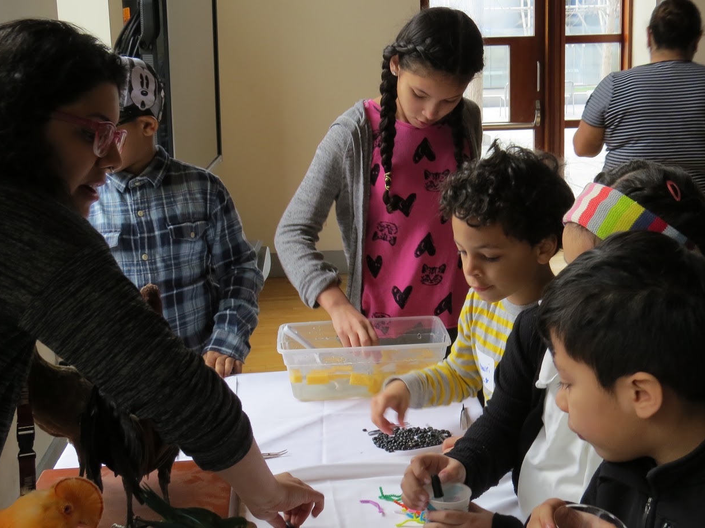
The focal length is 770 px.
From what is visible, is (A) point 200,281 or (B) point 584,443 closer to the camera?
(B) point 584,443

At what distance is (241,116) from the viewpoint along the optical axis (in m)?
5.96

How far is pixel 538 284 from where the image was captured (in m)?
1.59

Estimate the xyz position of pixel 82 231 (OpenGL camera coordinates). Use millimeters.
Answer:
(-325, 39, -935)

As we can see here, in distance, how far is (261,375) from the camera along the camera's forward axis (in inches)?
78.2

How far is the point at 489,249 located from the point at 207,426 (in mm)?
782

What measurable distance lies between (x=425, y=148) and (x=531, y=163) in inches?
15.4

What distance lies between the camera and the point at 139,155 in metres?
1.89

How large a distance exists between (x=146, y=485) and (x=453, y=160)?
122cm

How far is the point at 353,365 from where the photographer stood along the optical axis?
1.78 metres

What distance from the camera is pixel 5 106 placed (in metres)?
0.98

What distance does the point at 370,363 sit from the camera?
5.85 feet

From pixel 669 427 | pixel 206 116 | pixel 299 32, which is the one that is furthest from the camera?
pixel 299 32

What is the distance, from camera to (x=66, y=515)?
0.77m

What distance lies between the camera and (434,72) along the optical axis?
179cm

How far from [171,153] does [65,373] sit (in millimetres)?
2448

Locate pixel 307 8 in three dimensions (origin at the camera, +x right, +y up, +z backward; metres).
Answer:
(-0.34, 1.92, -5.83)

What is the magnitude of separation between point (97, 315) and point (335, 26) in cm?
530

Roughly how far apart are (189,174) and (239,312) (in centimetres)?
38

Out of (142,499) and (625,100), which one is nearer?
(142,499)

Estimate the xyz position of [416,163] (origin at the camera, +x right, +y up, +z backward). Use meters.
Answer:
(0.17, 0.26, -2.01)

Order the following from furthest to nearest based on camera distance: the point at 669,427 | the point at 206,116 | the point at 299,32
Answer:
1. the point at 299,32
2. the point at 206,116
3. the point at 669,427

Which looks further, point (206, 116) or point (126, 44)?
point (206, 116)
